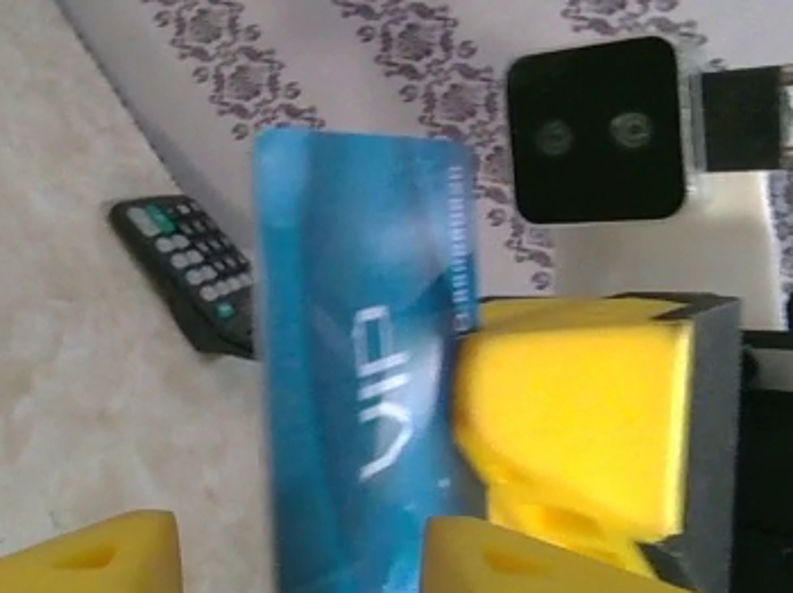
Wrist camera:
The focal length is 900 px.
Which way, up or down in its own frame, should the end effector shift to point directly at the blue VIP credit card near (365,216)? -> up
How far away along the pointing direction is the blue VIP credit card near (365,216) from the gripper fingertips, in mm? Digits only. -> 31
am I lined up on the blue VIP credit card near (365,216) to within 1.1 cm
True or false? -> False.
